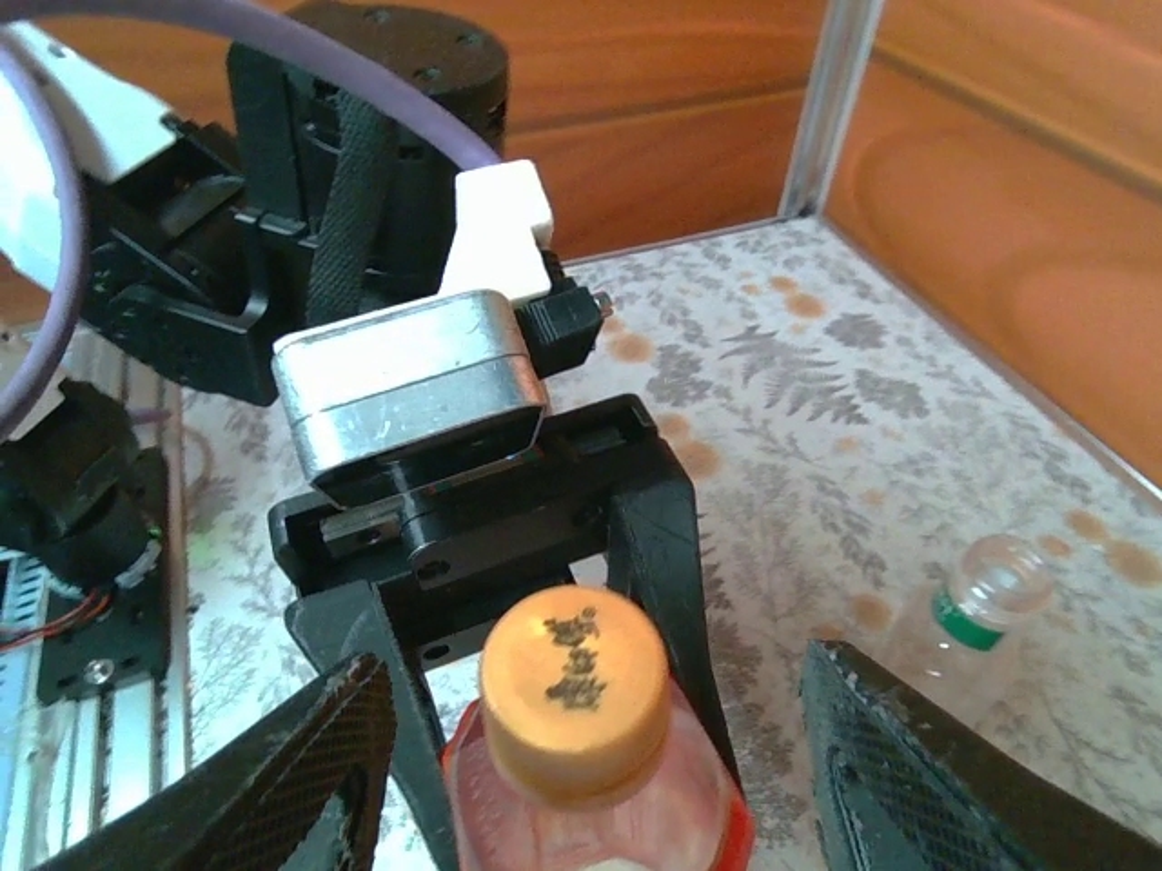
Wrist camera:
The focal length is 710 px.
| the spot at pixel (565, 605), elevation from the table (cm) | 33 |
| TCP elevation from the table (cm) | 34 |
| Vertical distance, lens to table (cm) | 43 |
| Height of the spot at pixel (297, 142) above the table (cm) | 35 |
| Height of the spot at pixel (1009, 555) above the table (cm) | 16 |
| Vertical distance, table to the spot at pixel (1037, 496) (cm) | 0 |
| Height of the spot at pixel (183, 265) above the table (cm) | 31 |
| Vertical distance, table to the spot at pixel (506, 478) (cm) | 29 |
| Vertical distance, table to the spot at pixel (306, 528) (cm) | 29 |
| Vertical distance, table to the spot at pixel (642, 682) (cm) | 33 |
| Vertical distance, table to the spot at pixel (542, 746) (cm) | 32 |
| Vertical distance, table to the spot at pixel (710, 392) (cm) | 0 |
